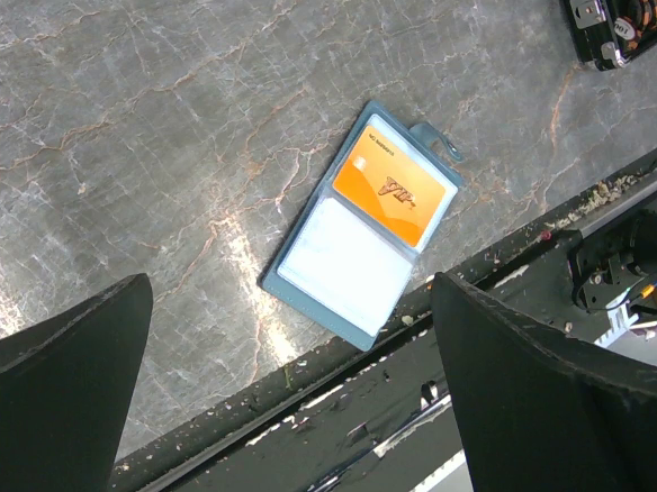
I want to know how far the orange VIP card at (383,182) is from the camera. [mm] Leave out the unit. 355
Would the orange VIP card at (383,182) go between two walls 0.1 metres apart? yes
